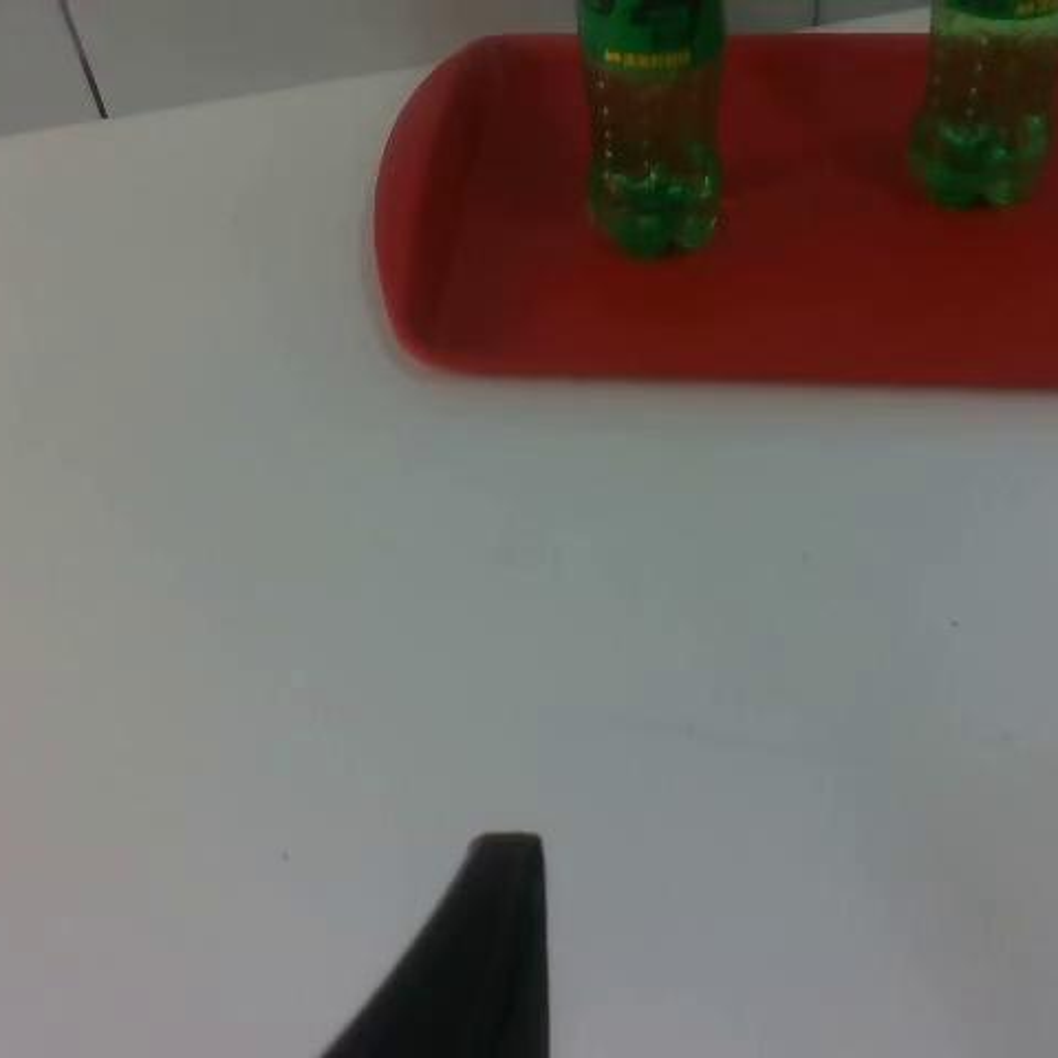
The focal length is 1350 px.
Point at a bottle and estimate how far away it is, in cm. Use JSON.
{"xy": [653, 54], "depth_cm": 53.7}
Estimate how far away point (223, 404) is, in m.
0.57
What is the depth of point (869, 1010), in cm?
40.2
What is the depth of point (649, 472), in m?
0.54
